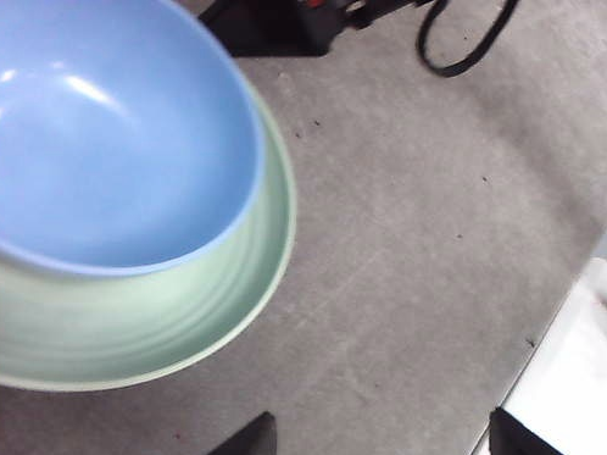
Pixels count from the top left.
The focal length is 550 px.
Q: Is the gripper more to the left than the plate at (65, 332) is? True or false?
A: False.
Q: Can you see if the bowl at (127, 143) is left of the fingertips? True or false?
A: True.
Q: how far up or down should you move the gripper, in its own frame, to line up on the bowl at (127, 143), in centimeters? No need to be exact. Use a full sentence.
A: The TCP, moving up or down in the gripper frame to center on the bowl at (127, 143), needs to go 4 centimeters up.
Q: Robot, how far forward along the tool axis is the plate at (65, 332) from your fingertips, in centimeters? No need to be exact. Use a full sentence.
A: Counting only the direction the gripper points, the plate at (65, 332) is ahead of the jaw tips by 12 centimeters.
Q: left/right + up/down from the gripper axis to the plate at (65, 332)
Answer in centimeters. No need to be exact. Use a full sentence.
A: The sideways and vertical offset from the gripper's axis to the plate at (65, 332) is 15 centimeters left and 3 centimeters down.
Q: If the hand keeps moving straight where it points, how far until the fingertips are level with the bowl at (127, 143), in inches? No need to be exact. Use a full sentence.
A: The forward offset of the bowl at (127, 143) from the gripper's fingertips along the gripper's axis is 7 inches.
